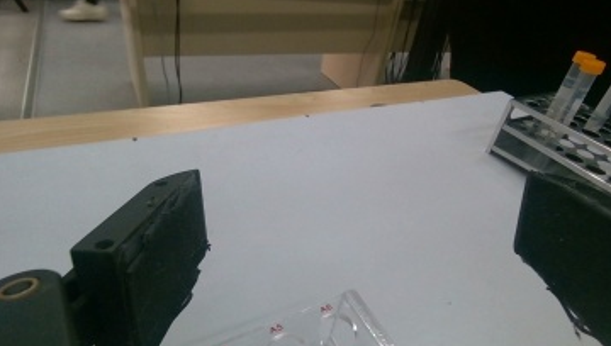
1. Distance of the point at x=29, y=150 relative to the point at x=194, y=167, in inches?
5.7 in.
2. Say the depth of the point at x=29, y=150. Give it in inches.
13.5 in.
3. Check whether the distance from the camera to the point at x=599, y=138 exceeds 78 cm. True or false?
False.
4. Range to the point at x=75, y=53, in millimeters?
2253 mm.
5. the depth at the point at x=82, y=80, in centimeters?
198.2 cm.
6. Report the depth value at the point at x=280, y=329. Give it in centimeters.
15.6 cm.
